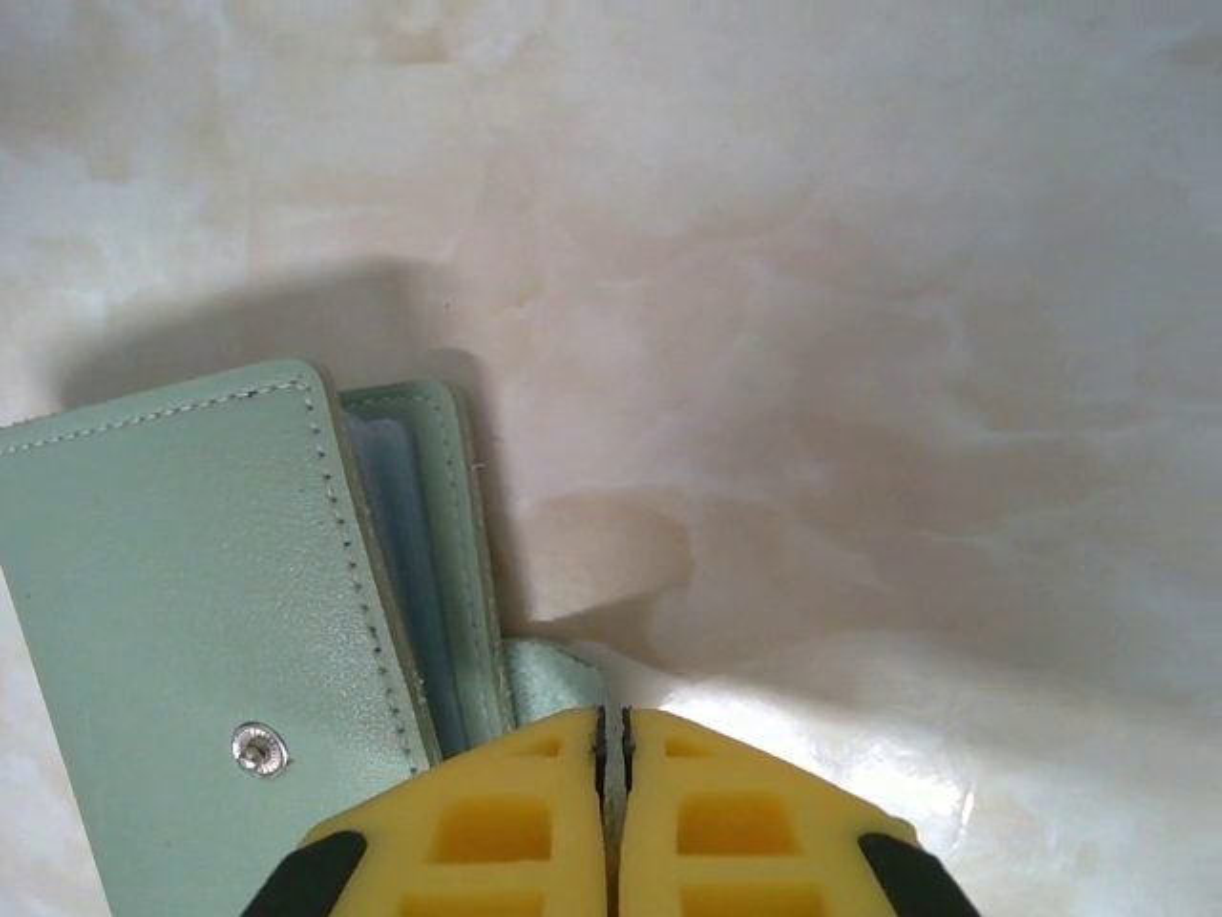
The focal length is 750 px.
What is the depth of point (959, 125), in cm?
8.8
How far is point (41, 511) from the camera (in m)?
0.11
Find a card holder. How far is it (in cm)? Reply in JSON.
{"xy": [243, 545], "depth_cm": 9.9}
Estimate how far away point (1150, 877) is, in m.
0.10
